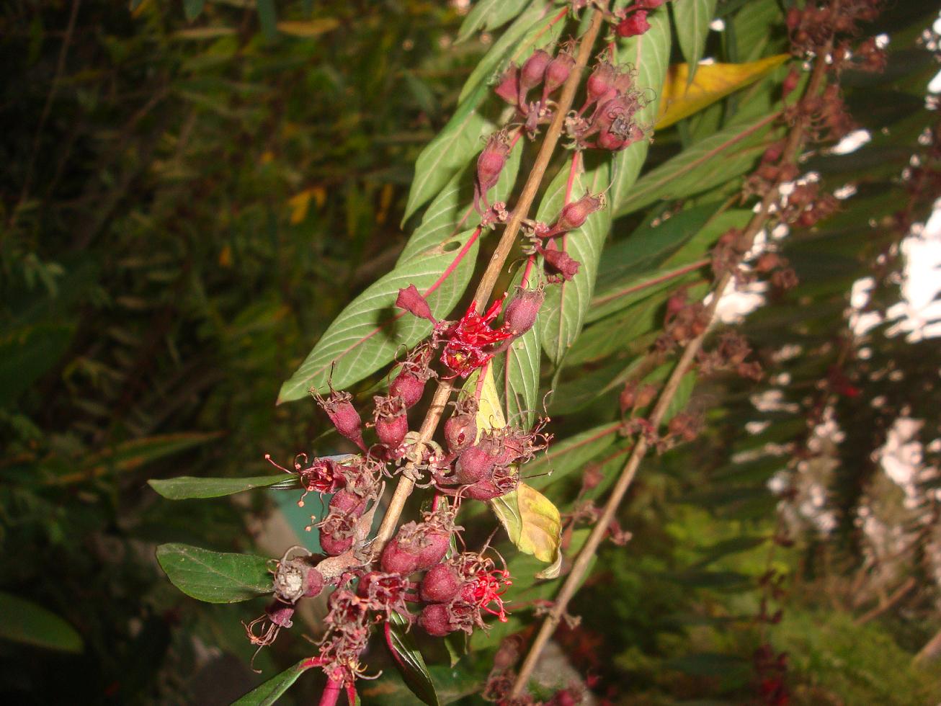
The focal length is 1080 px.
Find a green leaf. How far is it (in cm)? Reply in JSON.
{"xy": [652, 86], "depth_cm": 29.4}
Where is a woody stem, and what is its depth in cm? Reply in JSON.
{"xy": [661, 407], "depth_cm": 34.5}
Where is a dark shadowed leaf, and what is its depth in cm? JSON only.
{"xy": [215, 573], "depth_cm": 25.2}
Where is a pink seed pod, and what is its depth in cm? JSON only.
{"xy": [491, 166], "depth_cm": 27.5}
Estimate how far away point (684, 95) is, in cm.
32.4
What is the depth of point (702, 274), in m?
0.359
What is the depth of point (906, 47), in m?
0.426
